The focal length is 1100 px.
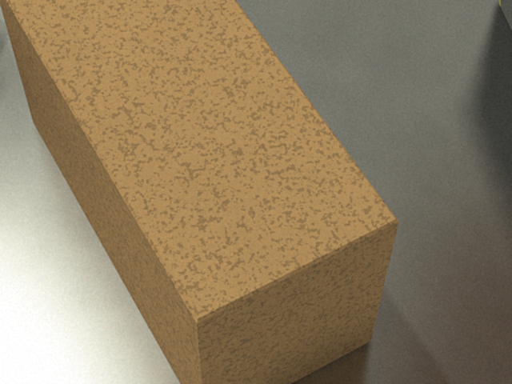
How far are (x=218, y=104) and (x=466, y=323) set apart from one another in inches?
4.89

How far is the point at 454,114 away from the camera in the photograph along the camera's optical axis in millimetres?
434

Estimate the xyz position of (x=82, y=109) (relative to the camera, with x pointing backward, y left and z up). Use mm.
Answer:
(-331, 52, 25)

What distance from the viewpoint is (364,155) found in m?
0.42

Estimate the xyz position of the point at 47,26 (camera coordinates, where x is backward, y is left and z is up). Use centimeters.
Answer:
(-34.8, 6.6, 5.2)

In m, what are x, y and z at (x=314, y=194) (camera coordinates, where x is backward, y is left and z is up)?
(-0.315, -0.017, -0.001)

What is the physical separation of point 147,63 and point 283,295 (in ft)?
0.28

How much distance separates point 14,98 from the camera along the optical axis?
0.44 m

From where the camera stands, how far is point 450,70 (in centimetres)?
44.5

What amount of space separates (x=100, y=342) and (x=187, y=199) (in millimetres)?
90

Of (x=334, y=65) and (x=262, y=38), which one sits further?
(x=334, y=65)

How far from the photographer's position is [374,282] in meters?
0.34

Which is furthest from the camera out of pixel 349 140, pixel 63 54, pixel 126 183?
pixel 349 140

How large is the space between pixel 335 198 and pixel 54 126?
11.5 centimetres

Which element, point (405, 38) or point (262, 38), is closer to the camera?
point (262, 38)

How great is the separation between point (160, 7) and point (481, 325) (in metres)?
0.16

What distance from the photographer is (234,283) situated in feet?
0.98

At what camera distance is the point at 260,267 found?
0.993 feet

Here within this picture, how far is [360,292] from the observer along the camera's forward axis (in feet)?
1.11

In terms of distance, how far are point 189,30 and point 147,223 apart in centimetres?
7.2

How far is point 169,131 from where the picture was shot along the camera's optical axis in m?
0.33

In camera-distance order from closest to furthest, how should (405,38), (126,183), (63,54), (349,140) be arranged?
(126,183) < (63,54) < (349,140) < (405,38)
